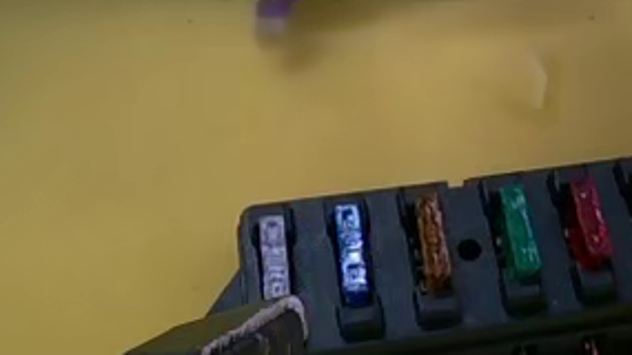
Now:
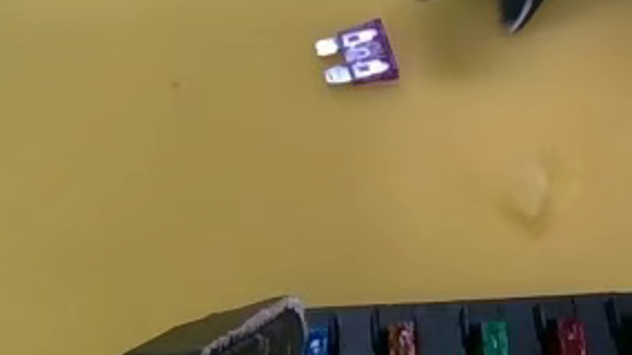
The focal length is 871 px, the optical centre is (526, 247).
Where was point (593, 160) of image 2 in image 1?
[590, 51]
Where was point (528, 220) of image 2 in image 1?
[534, 112]
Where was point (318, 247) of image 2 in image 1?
[336, 153]
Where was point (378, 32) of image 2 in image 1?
moved
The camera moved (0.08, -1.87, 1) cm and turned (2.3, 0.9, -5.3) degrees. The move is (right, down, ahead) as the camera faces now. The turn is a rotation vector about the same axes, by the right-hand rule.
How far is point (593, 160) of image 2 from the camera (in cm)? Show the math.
In image 1: (590, 51)
Lens distortion: small
Corrected for the turn = (590, 51) rotated by (-2.3, -0.9, 5.3) degrees = (592, 94)
Parallax in y = 94 - 160 = -66 px
Pixels from centre = 94 - 247 = -153 px
Depth = (focal length * move down - pixels from centre * move ahead) / parallax = (871 * (-1.87) - (-153) * 1) / (-66) = (-1628.77 - (-153)) / (-66) = -1475.77 / (-66) = 22.4 cm
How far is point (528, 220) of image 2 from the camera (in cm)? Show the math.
In image 1: (534, 112)
Lens distortion: small
Corrected for the turn = (534, 112) rotated by (-2.3, -0.9, 5.3) degrees = (531, 148)
Parallax in y = 148 - 220 = -72 px
Pixels from centre = 148 - 247 = -99 px
Depth = (focal length * move down - pixels from centre * move ahead) / parallax = (871 * (-1.87) - (-99) * 1) / (-72) = (-1628.77 - (-99)) / (-72) = -1529.77 / (-72) = 21.2 cm
